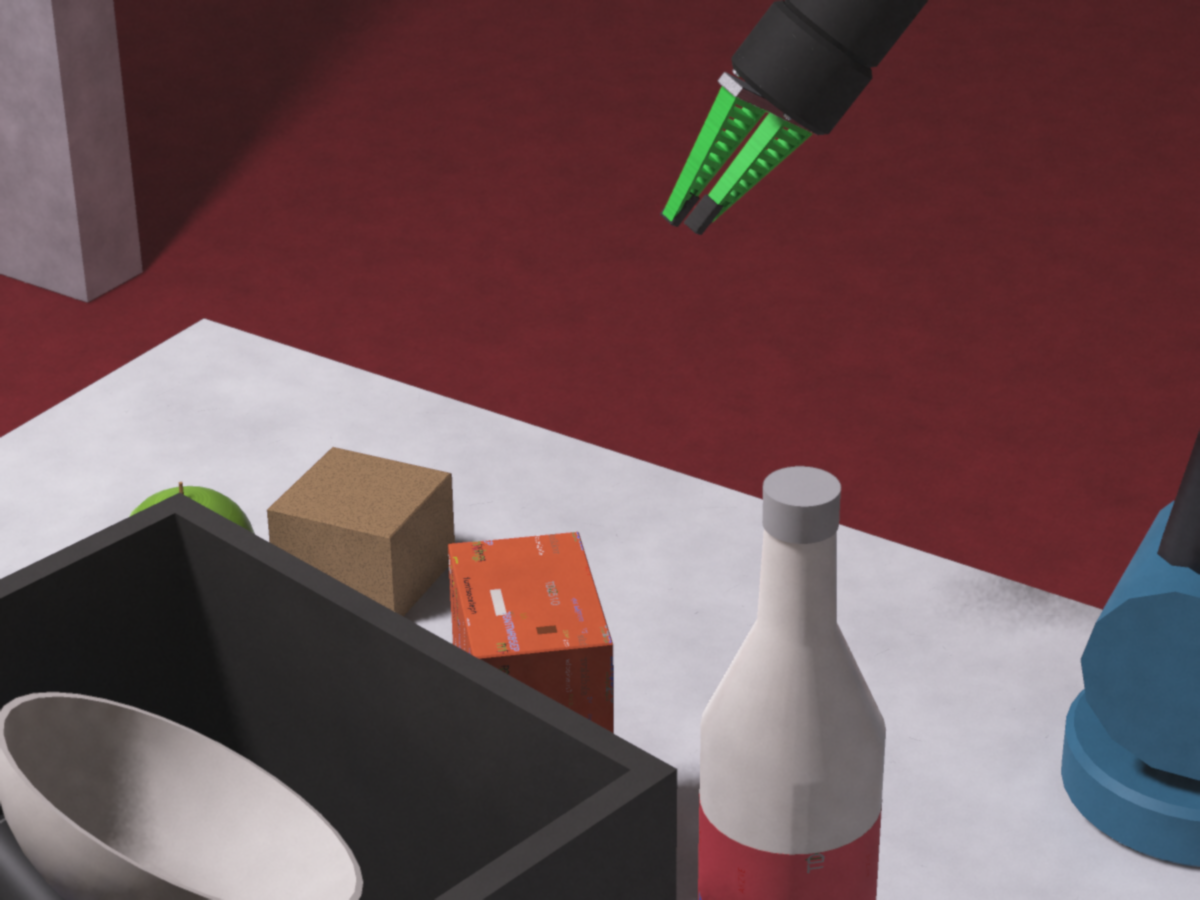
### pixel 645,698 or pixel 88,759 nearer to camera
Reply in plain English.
I'd say pixel 88,759.

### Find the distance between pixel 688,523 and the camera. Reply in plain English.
Depth: 5.1 feet.

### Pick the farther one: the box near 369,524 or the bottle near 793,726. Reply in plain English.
Probably the box.

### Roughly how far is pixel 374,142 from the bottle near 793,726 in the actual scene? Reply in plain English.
About 9.2 feet apart.

